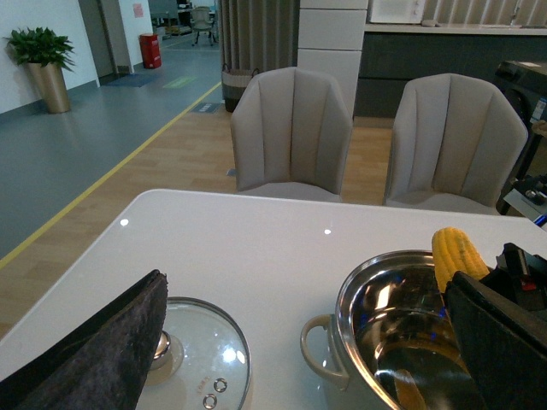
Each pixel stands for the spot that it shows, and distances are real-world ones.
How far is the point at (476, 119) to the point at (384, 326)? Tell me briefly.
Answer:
That's roughly 122.0 cm.
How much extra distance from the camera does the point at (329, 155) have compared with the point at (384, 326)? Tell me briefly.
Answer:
Approximately 98.9 cm.
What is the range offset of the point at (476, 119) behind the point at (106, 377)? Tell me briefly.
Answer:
The gap is 125.8 cm.
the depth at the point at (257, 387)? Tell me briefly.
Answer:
43.3 cm or so.
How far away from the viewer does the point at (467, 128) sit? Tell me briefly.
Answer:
Its depth is about 135.0 cm.
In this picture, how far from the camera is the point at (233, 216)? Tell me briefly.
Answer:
Its depth is about 77.8 cm.
